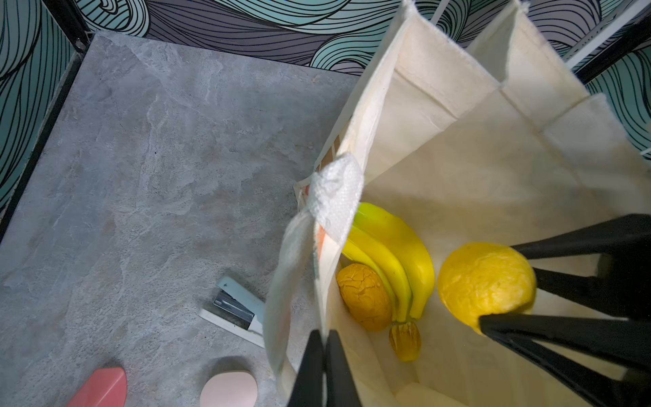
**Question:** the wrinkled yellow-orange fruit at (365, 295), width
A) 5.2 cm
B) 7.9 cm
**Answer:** A

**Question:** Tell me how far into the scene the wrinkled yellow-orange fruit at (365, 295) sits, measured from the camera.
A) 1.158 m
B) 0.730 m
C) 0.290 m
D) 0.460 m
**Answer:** C

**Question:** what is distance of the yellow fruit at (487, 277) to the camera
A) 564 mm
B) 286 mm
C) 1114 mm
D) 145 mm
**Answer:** D

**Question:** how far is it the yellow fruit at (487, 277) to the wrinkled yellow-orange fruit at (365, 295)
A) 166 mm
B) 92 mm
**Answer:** A

